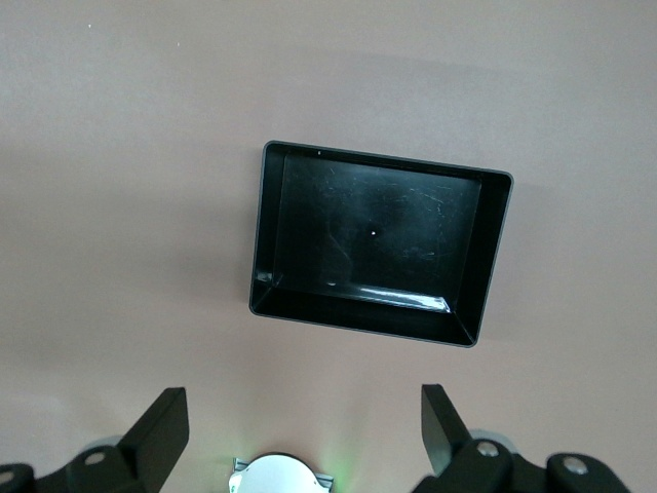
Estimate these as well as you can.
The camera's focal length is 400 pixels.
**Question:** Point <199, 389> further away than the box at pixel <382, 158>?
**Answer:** Yep

